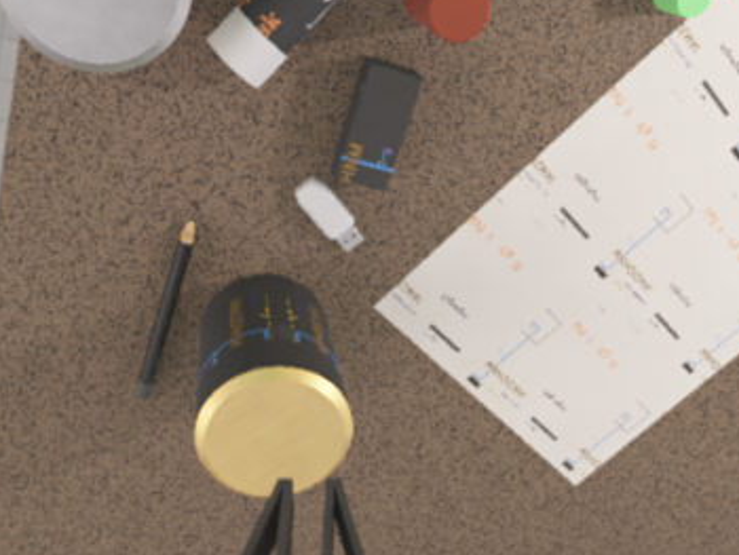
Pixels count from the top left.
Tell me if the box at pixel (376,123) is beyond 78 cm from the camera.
No
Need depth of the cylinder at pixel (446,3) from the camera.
The depth is 36 cm.
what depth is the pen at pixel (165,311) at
Close to 46 cm.
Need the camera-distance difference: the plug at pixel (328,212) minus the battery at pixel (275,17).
Estimated 7 cm.
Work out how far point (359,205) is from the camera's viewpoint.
46 cm or so.
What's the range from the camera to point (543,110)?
45 cm from the camera.
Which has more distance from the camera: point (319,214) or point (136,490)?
Looks like point (136,490).
